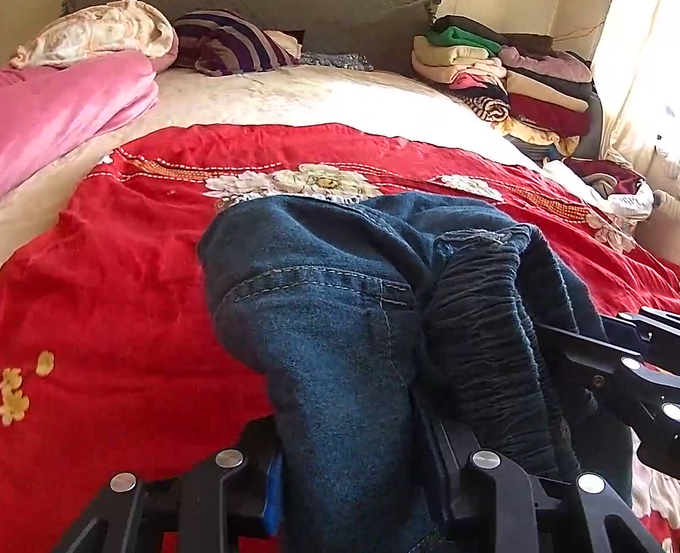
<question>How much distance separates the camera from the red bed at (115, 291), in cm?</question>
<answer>Roughly 23.1 centimeters</answer>
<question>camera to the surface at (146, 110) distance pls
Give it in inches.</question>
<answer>Roughly 27.4 inches</answer>
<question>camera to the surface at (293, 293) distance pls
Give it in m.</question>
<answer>Roughly 0.109 meters</answer>
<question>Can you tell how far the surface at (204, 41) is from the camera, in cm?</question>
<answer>Roughly 112.9 centimeters</answer>
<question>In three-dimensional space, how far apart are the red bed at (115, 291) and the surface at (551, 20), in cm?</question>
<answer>Roughly 273.3 centimeters</answer>
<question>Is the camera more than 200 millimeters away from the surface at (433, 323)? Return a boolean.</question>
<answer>False</answer>
